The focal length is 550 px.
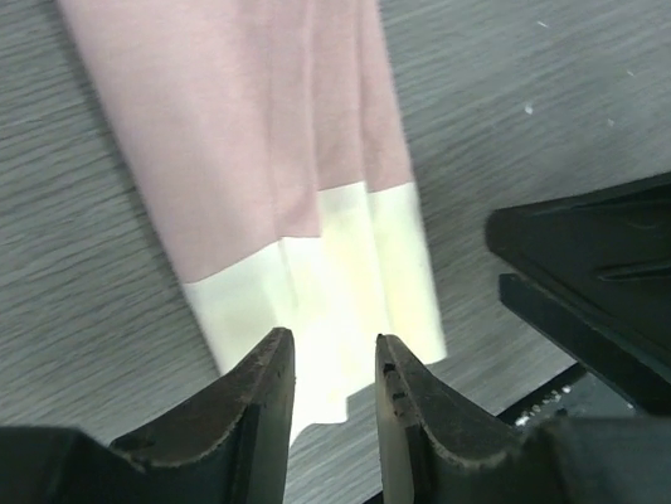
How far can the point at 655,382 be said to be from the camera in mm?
195

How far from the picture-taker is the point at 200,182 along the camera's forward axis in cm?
16.6

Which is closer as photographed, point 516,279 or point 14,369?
point 14,369

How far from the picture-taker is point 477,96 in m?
0.214

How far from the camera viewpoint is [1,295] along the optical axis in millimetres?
158

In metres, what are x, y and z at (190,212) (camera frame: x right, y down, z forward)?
(-0.044, -0.012, 0.166)

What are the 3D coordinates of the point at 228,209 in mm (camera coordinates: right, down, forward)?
(-33, -13, 169)

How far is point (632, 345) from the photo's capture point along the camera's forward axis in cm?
13.6

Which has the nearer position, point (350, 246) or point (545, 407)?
point (350, 246)

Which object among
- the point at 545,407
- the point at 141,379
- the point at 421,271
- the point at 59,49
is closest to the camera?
the point at 59,49

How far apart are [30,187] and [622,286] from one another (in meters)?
0.167

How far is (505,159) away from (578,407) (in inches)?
5.54

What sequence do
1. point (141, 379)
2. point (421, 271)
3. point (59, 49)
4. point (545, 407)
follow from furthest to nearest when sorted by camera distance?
point (545, 407), point (421, 271), point (141, 379), point (59, 49)

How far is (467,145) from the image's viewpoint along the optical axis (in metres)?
0.216

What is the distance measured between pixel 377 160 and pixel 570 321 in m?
0.101

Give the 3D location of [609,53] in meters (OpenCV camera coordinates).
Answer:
(0.120, -0.086, 0.238)

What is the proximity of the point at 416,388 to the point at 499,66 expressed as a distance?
161 millimetres

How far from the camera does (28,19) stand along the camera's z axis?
149 mm

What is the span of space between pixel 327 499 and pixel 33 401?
12.0cm

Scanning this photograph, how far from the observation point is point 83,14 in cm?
15.3

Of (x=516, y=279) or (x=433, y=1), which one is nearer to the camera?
(x=433, y=1)

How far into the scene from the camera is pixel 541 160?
9.19 inches
